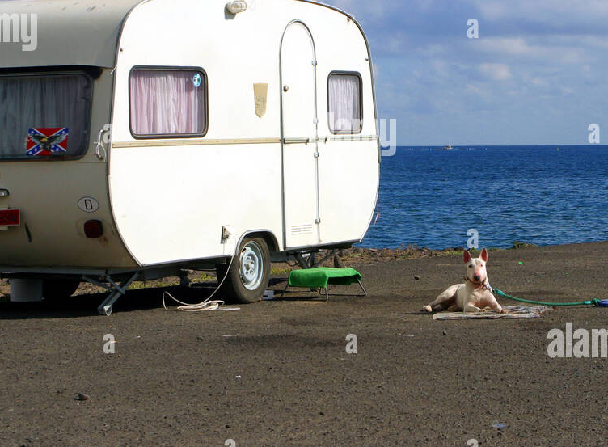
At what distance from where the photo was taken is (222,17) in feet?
40.9

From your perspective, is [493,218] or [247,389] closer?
[247,389]

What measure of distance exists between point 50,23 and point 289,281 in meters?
4.20

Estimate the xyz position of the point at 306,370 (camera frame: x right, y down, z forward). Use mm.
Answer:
(18, 1179, 8715)

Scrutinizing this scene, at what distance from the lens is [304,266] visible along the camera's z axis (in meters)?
14.5

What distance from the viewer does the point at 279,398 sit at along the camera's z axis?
25.3 ft

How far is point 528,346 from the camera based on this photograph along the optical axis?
31.6 ft

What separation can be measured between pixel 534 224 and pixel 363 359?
29857mm

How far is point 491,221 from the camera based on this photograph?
3971 cm

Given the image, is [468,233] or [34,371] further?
[468,233]

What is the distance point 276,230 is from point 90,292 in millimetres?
4223

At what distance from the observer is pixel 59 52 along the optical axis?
1138 centimetres

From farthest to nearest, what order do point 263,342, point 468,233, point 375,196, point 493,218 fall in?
point 493,218, point 468,233, point 375,196, point 263,342

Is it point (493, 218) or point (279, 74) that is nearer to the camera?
point (279, 74)

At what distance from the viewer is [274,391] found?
7964 millimetres

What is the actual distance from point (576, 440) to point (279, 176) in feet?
24.3

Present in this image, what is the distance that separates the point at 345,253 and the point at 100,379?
13.6 m

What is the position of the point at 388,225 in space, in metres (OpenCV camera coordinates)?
(3.11, 0.06, 39.51)

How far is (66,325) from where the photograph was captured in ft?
37.6

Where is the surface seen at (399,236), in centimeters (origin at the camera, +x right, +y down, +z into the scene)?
(307, 42, 3446)

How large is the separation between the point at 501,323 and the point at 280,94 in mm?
4148

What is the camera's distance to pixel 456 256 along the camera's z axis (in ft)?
63.8

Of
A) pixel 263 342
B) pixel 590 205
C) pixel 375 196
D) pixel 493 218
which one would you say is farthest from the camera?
pixel 590 205
